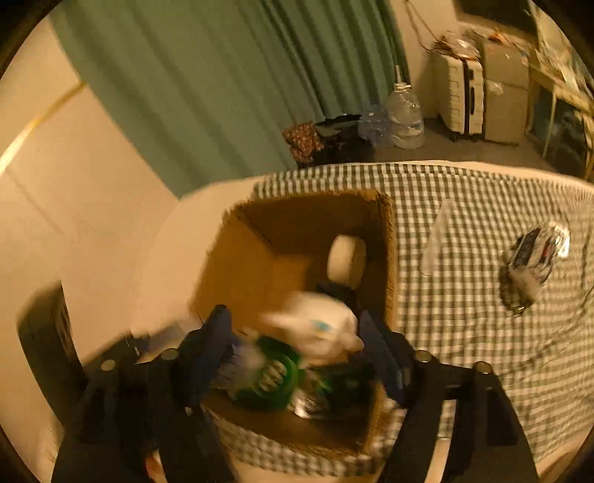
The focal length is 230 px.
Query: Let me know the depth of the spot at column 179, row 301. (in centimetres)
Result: 46.2 cm
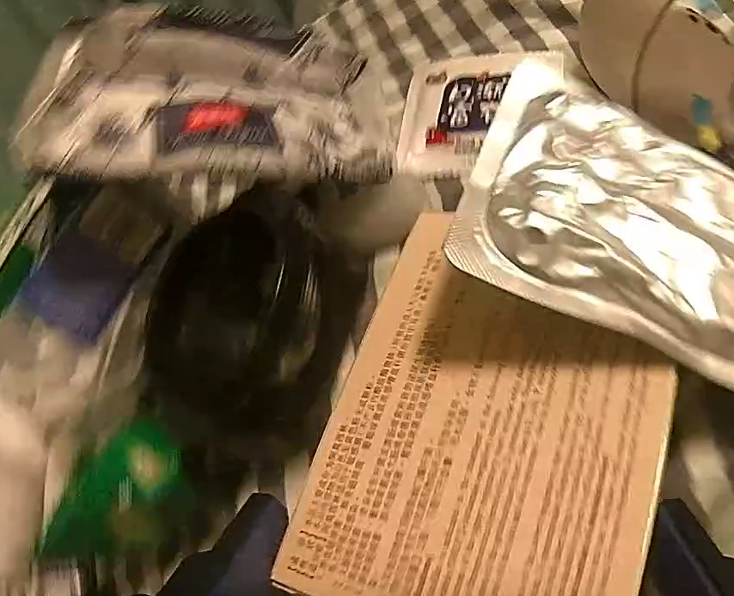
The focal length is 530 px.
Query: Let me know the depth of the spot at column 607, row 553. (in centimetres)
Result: 7.9 cm
